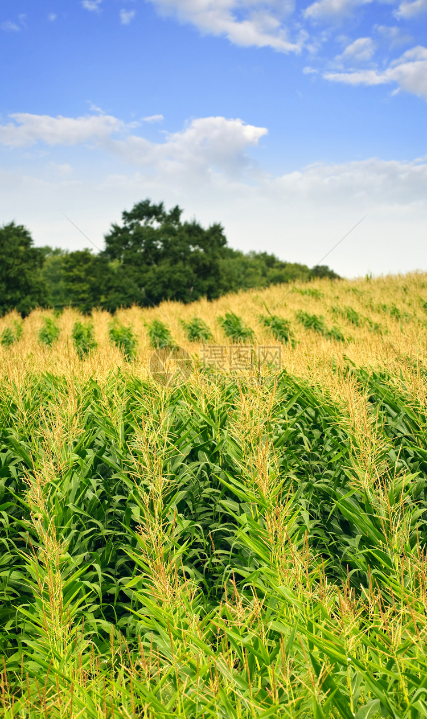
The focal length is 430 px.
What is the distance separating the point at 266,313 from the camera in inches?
543

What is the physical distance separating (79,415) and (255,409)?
181 centimetres

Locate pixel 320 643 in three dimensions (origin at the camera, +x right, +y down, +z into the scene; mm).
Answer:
(379, 1006, 1505)

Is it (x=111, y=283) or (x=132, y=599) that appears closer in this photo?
(x=132, y=599)

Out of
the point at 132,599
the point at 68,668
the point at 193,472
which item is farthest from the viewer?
the point at 193,472

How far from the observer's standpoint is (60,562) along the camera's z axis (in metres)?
2.55

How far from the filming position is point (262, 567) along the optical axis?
2121 millimetres

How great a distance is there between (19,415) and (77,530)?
168 centimetres

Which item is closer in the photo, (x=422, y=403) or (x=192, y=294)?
(x=422, y=403)

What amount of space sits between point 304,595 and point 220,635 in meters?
0.78

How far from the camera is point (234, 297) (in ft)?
61.8

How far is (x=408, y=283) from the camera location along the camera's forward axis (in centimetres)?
1896

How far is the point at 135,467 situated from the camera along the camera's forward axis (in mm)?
2964

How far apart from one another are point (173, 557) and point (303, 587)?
27.2 inches

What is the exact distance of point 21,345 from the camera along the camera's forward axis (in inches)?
343

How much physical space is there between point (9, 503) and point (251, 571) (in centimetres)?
188

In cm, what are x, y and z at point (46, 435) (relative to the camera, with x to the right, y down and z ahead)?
(-134, 61, 346)

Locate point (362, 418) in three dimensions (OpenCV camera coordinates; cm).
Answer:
(105, 41, 300)

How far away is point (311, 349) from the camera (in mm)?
6195

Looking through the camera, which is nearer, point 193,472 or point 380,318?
point 193,472

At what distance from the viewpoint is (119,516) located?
11.6 ft

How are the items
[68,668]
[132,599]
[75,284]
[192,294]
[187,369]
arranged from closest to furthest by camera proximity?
[68,668] → [132,599] → [187,369] → [192,294] → [75,284]

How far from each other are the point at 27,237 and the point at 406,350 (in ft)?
90.6
